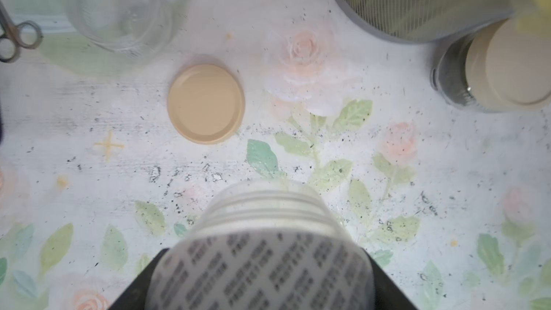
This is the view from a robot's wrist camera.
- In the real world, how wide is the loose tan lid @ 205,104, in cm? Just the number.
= 8.2
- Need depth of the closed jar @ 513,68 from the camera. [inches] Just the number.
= 8.5
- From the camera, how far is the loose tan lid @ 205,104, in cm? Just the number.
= 26.2
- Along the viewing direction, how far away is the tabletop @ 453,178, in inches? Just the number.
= 11.3
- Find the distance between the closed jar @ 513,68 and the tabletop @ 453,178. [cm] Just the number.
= 12.7
